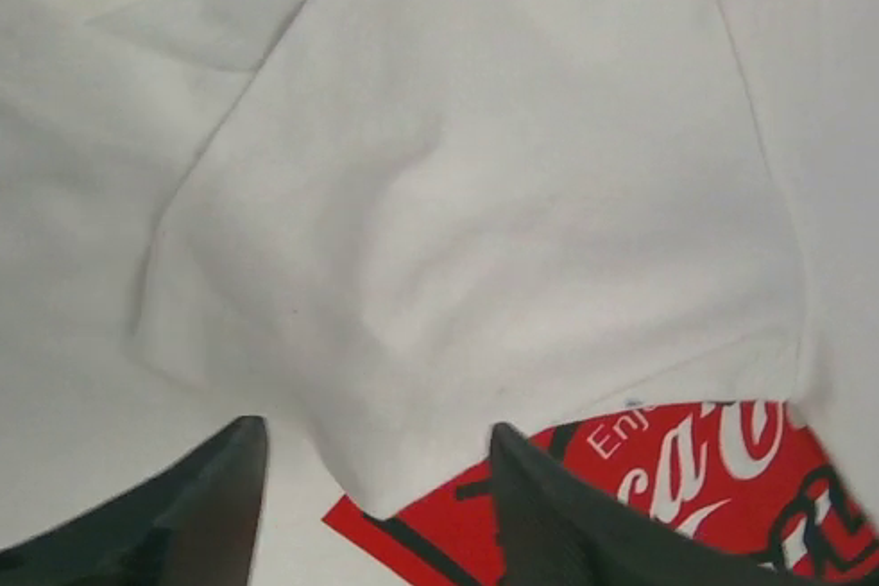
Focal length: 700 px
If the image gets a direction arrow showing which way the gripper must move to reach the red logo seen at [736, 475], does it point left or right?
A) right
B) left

A

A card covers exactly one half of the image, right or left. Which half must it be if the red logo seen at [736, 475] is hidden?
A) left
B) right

B

